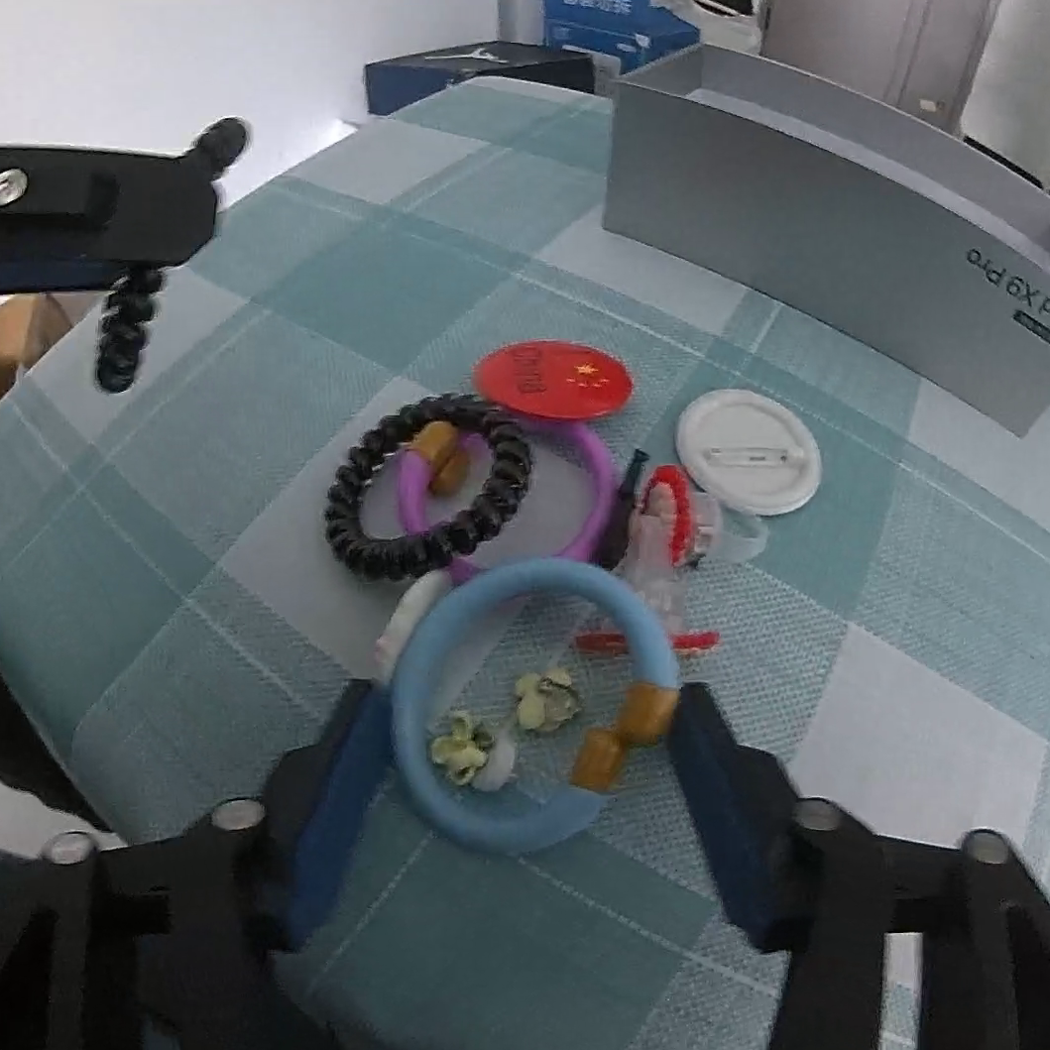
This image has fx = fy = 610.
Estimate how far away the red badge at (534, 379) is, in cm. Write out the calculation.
Physical size ≈ 4.3 cm
Endpoints: (474, 378), (631, 382)
Size in the image = sqrt((631 - 474)^2 + (382 - 378)^2) = 157 px
Distance from the camera = focal length * physical size / size in the image = 610 * 4.3 / 157 = 16.7 cm
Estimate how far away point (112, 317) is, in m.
0.08
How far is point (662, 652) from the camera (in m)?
0.11
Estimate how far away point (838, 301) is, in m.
0.18
